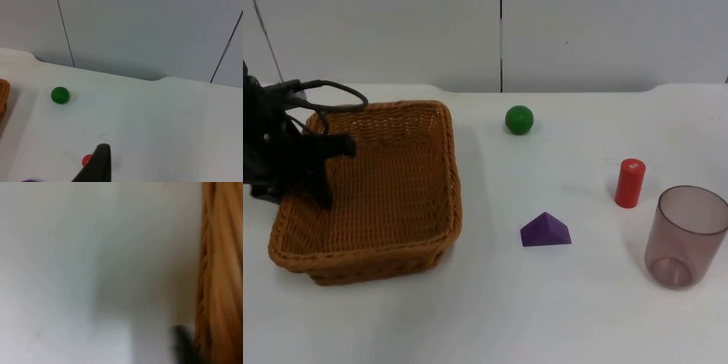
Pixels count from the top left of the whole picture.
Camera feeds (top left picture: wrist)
Tell me if the ball at <60, 94> would slide into a 0.77 inches opening without touching the sides.
no
